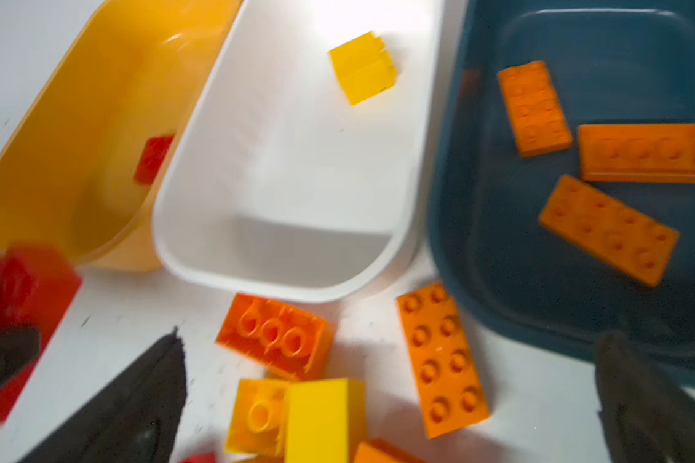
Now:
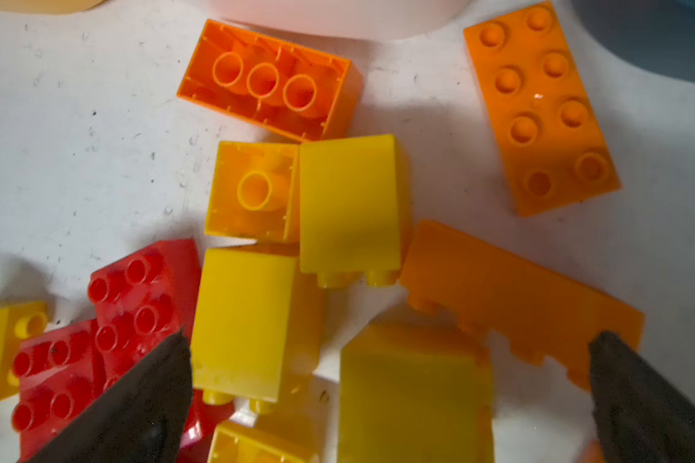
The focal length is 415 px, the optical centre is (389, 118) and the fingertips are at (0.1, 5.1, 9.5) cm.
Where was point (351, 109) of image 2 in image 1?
[327, 351]
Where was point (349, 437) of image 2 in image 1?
out of view
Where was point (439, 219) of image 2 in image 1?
[380, 437]
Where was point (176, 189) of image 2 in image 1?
[206, 409]
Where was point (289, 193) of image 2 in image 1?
[281, 418]
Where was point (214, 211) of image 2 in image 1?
[232, 432]
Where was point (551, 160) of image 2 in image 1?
[445, 395]
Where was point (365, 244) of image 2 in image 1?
[326, 462]
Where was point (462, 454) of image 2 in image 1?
out of view
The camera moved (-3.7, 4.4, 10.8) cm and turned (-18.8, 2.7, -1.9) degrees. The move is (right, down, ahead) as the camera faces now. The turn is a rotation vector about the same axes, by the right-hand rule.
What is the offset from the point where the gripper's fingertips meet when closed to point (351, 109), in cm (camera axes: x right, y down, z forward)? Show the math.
In image 1: (327, 351)
Lens distortion: small, but non-square pixels can throw off triangulation
Estimated depth ≈ 16.1 cm
Right of the camera = (x - centre x) * depth / focal length = (351 - 389) * 16.1 / 415 = -1.5 cm
Down from the camera = (y - centre y) * depth / focal length = (109 - 118) * 16.1 / 415 = -0.3 cm
Offset = (right, down, depth) - fingertips = (-1.5, -0.3, 16.1) - (0.1, 5.1, 9.5) = (-1.6, -5.4, 6.6) cm
If I closed now, would that point be between the fingertips? no
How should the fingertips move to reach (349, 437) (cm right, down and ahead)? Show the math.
In image 1: out of view, so can't triangulate
Estimated depth ≈ 11.5 cm
Right of the camera ≈ -1.1 cm
Down from the camera ≈ 8.3 cm
Offset = (right, down, depth) - fingertips = (-1.1, 8.3, 11.5) - (0.1, 5.1, 9.5) = (-1.2, 3.2, 2.0) cm
If I closed now, would that point be between the fingertips? no
